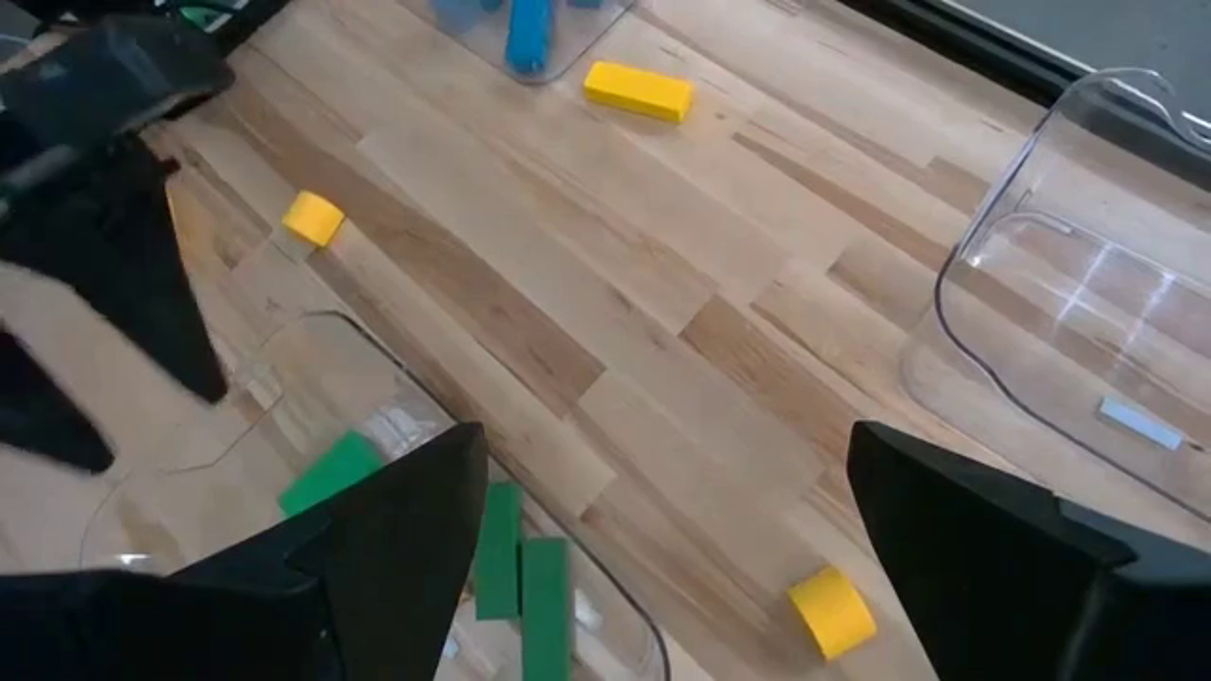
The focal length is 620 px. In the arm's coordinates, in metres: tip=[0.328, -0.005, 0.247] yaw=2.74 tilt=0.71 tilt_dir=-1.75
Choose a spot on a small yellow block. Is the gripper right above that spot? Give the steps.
Small yellow block: pixel (831, 610)
Going straight down, the gripper lands at: (722, 522)
Gap right in the picture: about 0.054 m
Gap up in the picture: about -0.045 m
Picture right, in the arm's axes = (cos(yaw), sin(yaw)) = (cos(2.74), sin(2.74)) = (-0.920, 0.391)
Picture up, in the arm's axes = (-sin(yaw), cos(yaw)) = (-0.391, -0.920)
Move = gap right * picture right + gap up * picture up = 0.054 * (-0.920, 0.391) + (-0.045) * (-0.391, -0.920) = (-0.032, 0.063) m
Target = tip + move = (0.328, -0.005) + (-0.032, 0.063) = (0.296, 0.058) m
Distance to move = sqrt((-0.032)^2 + 0.063^2) = 0.071 m
Lined up (within 0.02 m)? 0.071 >= 0.02, so no
